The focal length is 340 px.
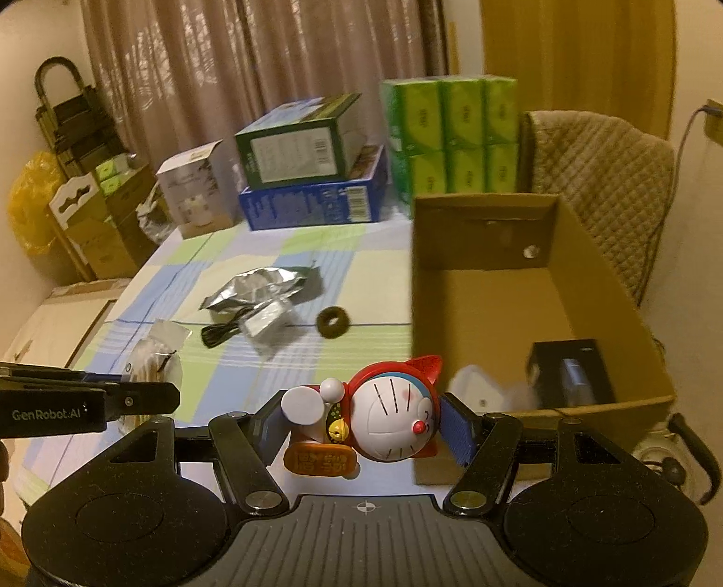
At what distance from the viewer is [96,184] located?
1.291m

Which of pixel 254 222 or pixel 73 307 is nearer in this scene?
pixel 254 222

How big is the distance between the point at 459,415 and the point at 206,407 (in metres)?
0.382

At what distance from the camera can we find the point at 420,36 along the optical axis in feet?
3.718

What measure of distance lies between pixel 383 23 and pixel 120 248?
1.409 meters

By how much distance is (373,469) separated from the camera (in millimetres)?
313

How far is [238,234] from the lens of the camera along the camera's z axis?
71.9cm

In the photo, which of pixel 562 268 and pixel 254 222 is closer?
pixel 562 268

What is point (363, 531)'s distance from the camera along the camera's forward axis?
4.8cm

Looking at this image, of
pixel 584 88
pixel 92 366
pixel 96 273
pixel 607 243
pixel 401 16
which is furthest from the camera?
pixel 96 273

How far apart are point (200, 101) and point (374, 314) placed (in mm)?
1623

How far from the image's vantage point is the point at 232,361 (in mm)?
452

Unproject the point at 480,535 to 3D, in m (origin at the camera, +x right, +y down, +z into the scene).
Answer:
(0.020, 0.039, 0.045)

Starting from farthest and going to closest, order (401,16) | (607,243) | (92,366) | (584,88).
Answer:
(401,16), (607,243), (584,88), (92,366)

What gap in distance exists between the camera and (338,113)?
0.572 m

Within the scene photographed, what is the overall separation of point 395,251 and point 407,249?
2.1cm

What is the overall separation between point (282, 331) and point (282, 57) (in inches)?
56.17

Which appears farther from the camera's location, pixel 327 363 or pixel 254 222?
pixel 254 222

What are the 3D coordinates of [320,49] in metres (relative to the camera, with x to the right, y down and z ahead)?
(-0.181, -1.086, 1.272)

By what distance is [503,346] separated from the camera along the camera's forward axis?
0.404 m

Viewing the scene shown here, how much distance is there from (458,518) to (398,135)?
23.72 inches

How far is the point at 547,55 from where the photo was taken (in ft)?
1.749

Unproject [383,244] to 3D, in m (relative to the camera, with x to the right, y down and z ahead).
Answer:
(0.038, -0.085, 0.607)
